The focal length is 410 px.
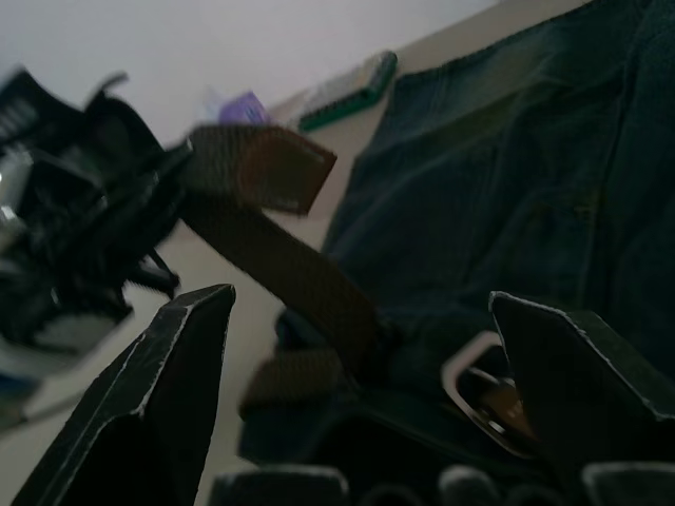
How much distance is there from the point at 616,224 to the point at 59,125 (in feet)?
0.878

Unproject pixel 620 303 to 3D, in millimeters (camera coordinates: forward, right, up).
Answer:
(180, 122, -21)

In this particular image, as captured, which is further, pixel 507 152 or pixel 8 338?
pixel 507 152

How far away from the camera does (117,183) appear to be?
159mm

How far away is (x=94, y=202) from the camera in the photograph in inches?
6.08

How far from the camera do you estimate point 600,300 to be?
0.185 meters

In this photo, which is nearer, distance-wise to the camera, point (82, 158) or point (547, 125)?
point (82, 158)

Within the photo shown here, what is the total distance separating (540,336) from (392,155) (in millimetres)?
360

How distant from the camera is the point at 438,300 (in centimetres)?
24.5

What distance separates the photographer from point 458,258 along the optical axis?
0.869ft

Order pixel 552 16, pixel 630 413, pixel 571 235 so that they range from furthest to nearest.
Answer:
pixel 552 16 > pixel 571 235 > pixel 630 413

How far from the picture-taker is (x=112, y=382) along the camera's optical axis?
63 millimetres

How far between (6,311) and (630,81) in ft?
1.179

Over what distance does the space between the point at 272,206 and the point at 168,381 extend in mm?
90

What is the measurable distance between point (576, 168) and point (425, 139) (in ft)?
0.569

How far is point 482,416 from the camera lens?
159mm

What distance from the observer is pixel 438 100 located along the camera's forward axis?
448mm

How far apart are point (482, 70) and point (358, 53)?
332 mm

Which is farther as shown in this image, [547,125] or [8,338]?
[547,125]

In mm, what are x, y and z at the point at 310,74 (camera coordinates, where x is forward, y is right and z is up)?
(779, -56, 340)

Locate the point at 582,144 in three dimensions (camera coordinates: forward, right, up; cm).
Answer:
(26.3, 15.5, 7.0)

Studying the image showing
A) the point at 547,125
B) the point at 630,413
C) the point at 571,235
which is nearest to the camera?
the point at 630,413

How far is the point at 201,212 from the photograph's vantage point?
0.524 feet
